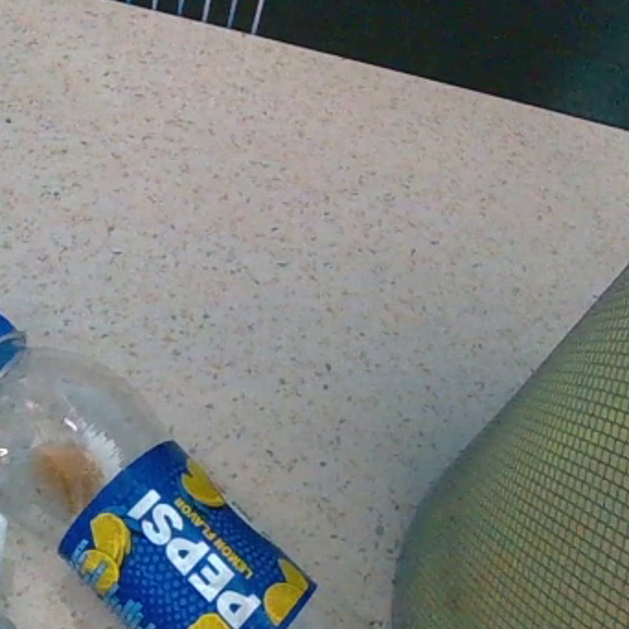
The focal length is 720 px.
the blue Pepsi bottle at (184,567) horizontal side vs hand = Left
